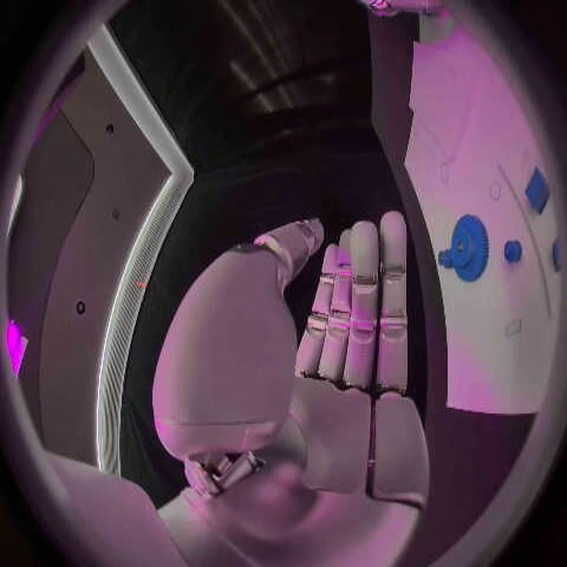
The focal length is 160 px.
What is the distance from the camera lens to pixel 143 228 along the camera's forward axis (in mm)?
1115

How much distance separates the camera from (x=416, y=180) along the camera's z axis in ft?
0.71

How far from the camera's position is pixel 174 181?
131.3 cm

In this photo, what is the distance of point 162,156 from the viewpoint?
116.1cm

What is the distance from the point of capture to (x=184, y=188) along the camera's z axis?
142.2cm

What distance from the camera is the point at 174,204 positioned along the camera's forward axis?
134.6 cm

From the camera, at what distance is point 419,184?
20.6 cm

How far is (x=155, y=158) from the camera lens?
1.11 meters

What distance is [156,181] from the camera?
1174 millimetres
